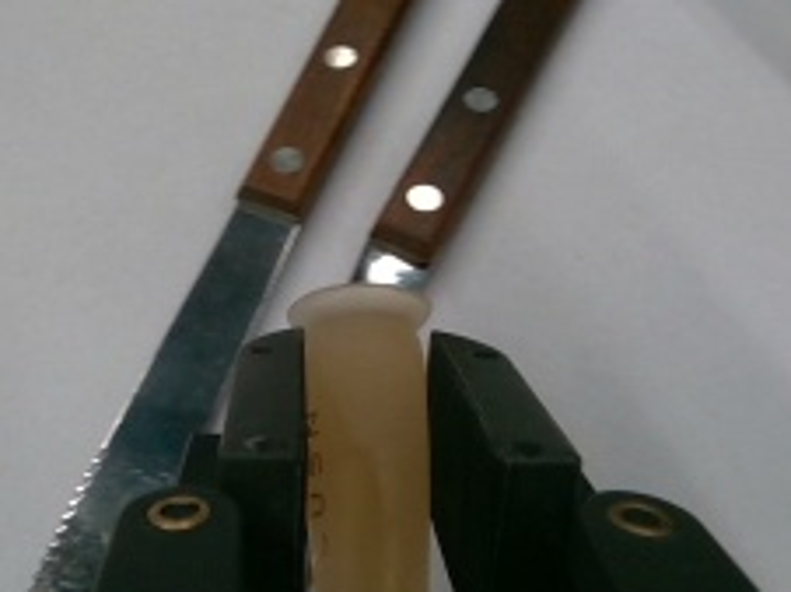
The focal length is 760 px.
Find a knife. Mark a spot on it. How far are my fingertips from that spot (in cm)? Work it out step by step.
Where the fingertips would meet: at (350, 381), depth ≈ 11.2 cm
Knife: at (173, 397), depth ≈ 13.1 cm
Forward = object depth − fingertip depth = 13.1 − 11.2 = 1.9 cm
Right of the fingertips ≈ -2.9 cm
Down from the fingertips ≈ 0.4 cm
Distance = √(forward² + right² + down²) = √(1.9² + (-2.9)² + 0.4²) = 3.5 cm
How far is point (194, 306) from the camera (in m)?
0.14
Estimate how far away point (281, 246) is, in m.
0.14
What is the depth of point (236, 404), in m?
0.08
